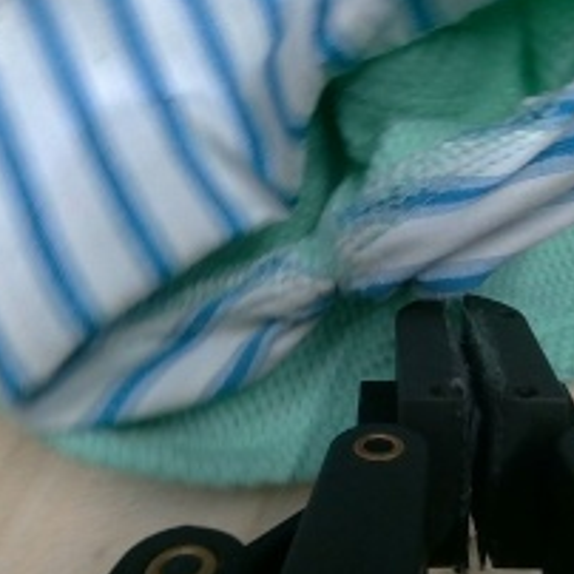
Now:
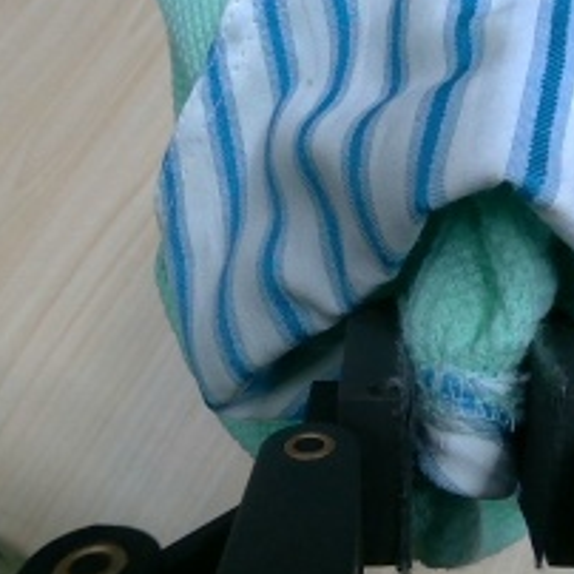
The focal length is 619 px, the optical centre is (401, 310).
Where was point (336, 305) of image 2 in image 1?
moved
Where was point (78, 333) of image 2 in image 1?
out of view
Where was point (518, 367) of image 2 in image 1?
moved
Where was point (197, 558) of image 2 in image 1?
on the gripper
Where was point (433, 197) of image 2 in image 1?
moved
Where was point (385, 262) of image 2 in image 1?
moved
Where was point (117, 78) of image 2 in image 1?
out of view
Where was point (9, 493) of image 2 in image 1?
out of view
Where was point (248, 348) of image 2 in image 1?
moved
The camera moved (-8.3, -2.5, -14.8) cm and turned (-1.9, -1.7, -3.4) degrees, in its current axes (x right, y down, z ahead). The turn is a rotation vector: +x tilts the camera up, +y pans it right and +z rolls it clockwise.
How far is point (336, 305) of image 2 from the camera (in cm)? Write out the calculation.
Same point in image 1: it moved, so can't triangulate
Estimated depth ≈ 9.1 cm
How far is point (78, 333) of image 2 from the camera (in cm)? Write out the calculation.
Same point in image 1: out of view, so can't triangulate
Estimated depth ≈ 27.2 cm
